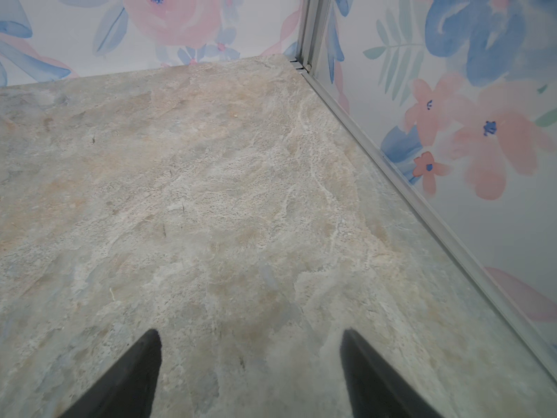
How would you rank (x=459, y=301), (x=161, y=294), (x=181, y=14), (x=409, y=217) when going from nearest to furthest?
(x=161, y=294), (x=459, y=301), (x=409, y=217), (x=181, y=14)

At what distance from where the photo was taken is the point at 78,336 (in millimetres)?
152

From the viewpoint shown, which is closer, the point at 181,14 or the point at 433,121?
the point at 433,121

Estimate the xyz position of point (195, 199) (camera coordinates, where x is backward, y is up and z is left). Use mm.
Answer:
(-226, 9, 83)

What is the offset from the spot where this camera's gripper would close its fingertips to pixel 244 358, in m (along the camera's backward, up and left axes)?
(-0.062, -0.044, 0.014)

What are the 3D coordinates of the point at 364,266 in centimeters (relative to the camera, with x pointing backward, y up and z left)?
(-20.3, -4.5, -7.0)

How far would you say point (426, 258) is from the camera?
0.212 m

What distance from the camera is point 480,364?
171 millimetres

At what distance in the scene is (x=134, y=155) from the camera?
0.253 metres

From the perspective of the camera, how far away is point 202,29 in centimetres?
37.2

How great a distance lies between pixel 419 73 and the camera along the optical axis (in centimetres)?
28.1

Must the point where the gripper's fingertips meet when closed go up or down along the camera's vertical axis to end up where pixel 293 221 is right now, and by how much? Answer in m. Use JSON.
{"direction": "up", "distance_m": 0.038}

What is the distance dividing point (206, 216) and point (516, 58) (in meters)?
0.286

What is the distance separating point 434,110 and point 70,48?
1.654 feet

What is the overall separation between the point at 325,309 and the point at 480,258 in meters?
0.197

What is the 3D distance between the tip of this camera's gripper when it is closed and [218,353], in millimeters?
81

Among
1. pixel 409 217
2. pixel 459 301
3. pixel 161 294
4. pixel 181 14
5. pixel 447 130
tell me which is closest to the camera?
pixel 161 294

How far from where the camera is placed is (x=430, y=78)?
27.2 centimetres

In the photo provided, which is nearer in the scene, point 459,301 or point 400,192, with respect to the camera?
point 459,301

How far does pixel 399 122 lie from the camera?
0.320 m

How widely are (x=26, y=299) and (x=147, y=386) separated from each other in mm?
167

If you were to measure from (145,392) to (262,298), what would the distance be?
4.24 inches

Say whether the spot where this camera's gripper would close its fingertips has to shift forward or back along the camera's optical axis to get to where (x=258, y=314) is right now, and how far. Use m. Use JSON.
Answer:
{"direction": "forward", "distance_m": 0.078}

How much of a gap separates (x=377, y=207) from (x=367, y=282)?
0.249 feet

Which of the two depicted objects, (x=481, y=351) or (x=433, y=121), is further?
(x=433, y=121)

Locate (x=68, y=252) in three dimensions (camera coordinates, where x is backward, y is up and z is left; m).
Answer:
(-0.183, -0.034, 0.178)

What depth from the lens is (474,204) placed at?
262mm
